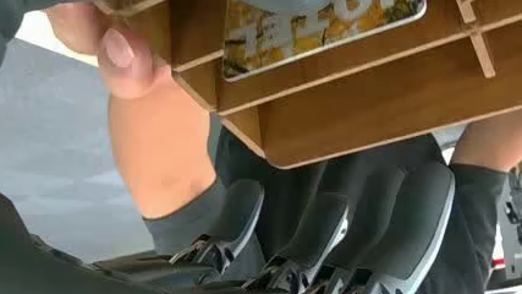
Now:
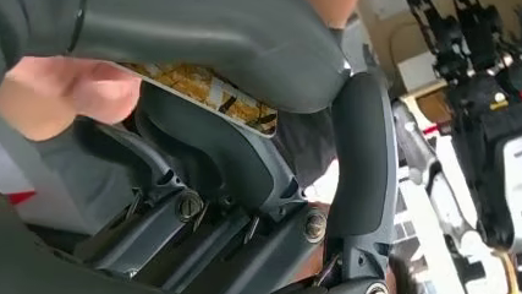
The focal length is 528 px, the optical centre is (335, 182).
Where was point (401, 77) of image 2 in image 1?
out of view
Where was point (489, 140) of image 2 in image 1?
out of view
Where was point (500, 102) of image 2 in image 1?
out of view
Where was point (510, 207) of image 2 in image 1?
out of view
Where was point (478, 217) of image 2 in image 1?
out of view
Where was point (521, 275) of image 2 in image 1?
out of view
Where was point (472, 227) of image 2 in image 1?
out of view
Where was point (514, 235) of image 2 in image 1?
out of view
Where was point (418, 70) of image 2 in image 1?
out of view
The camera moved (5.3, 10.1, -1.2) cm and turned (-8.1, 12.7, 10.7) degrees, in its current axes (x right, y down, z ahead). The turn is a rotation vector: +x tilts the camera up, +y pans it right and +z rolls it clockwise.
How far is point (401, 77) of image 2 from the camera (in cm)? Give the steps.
In image 1: out of view, so can't triangulate
Depth by eye ≈ 245.2 cm
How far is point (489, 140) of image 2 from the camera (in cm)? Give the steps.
In image 1: out of view, so can't triangulate
Depth by eye ≈ 186.4 cm
